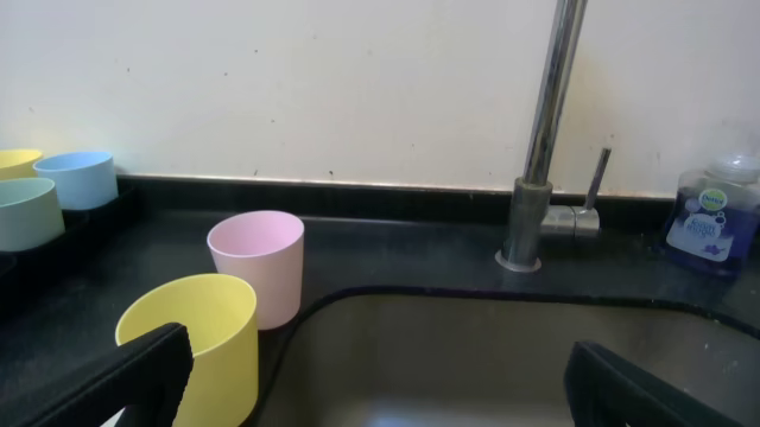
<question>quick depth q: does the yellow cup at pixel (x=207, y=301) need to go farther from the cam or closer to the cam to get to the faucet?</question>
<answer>farther</answer>
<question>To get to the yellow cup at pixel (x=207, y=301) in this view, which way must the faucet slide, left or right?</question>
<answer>left</answer>
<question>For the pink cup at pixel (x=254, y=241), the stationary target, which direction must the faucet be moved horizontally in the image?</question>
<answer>left</answer>
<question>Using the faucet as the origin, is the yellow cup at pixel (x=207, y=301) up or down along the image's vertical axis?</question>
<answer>down</answer>
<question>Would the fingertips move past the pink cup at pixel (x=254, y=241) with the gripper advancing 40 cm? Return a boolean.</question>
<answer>true</answer>
